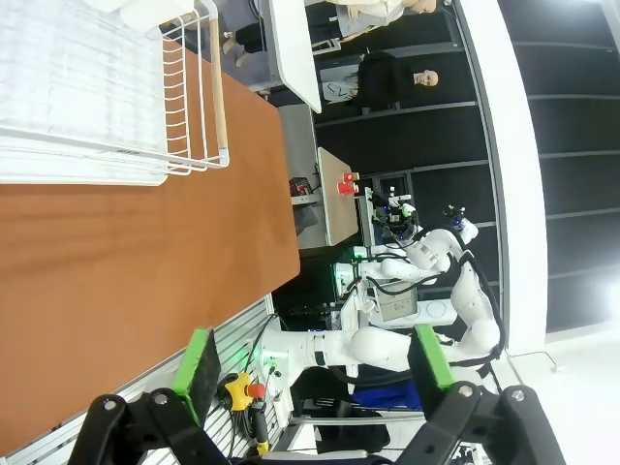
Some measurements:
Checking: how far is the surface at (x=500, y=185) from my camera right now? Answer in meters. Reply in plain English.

The range from the camera to the surface at (x=500, y=185) is 3.358 meters.

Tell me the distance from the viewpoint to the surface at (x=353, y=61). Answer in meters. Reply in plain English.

The distance from the camera to the surface at (x=353, y=61) is 3.151 meters.

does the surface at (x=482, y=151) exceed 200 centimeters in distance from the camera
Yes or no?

yes

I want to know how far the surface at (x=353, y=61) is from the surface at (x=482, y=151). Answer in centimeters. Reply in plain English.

The segment joining the surface at (x=353, y=61) and the surface at (x=482, y=151) has a length of 166.9 centimeters.

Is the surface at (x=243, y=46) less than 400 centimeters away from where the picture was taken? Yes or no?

yes

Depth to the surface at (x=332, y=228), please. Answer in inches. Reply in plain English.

The distance between the lens and the surface at (x=332, y=228) is 88.7 inches.

